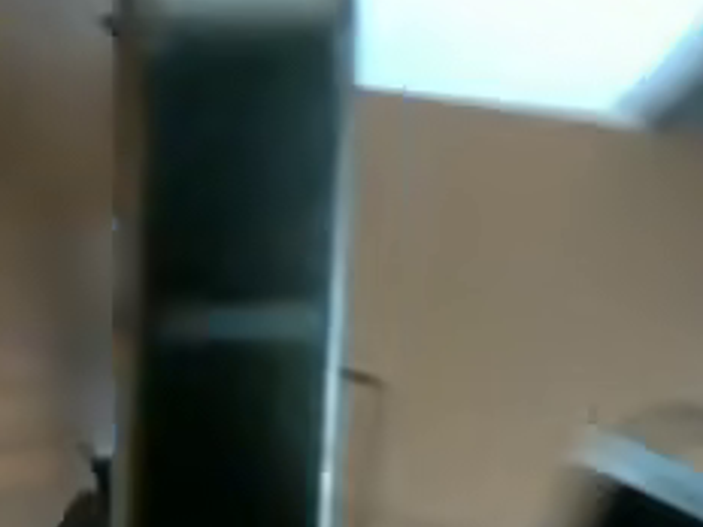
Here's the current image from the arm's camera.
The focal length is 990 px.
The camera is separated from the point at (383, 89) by 1015 millimeters.
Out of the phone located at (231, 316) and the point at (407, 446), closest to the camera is the phone located at (231, 316).
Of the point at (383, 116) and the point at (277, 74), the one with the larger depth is the point at (383, 116).
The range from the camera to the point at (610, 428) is 976 millimeters.
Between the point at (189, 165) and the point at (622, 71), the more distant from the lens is the point at (622, 71).
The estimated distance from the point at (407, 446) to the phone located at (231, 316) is 944 millimeters.
